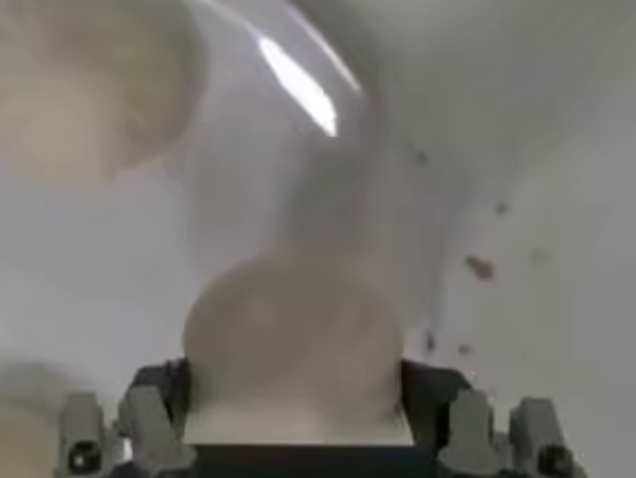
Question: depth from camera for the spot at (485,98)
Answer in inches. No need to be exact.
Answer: approximately 14 inches

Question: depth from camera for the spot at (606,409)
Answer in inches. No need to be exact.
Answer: approximately 16 inches

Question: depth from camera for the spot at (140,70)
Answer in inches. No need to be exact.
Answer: approximately 12 inches

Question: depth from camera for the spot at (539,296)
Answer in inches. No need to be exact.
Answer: approximately 15 inches

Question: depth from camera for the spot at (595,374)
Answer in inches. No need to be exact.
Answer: approximately 16 inches

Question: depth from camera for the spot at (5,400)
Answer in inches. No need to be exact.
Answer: approximately 12 inches

